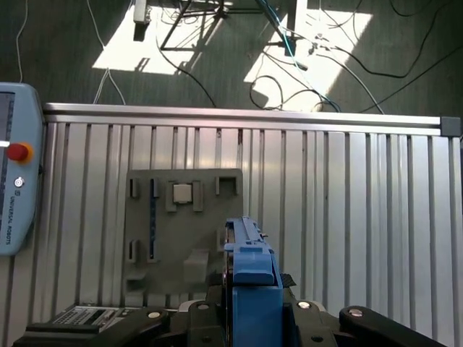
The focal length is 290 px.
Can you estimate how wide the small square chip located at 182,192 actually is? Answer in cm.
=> Around 3.1 centimeters
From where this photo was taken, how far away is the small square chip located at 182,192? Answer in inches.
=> Around 19.8 inches
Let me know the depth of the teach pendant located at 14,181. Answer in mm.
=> Around 479 millimeters
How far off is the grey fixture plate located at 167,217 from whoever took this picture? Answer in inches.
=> Around 20.0 inches
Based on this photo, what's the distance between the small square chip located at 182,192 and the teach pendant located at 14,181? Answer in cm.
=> Around 28.2 centimeters
